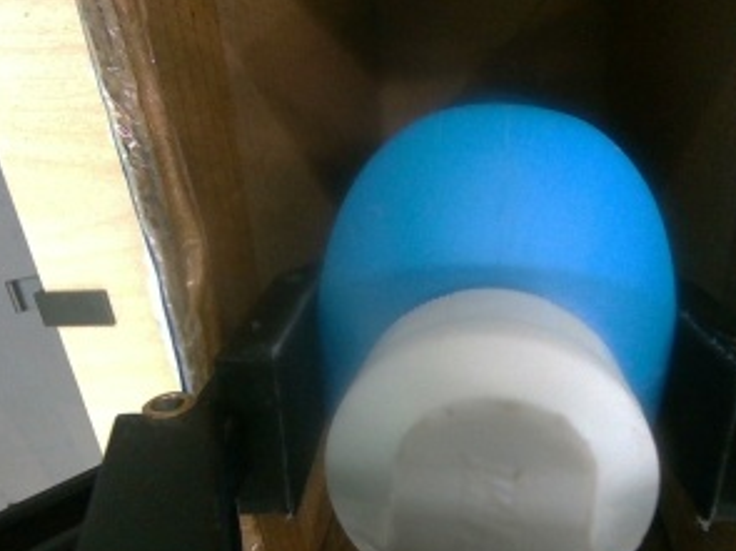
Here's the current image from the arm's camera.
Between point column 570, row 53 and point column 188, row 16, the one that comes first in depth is point column 188, row 16.
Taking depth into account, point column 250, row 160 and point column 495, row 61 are 147 mm apart.
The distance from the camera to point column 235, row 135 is 105 mm.
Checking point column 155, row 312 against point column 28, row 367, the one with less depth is point column 155, row 312.
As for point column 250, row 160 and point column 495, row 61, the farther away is point column 495, row 61.
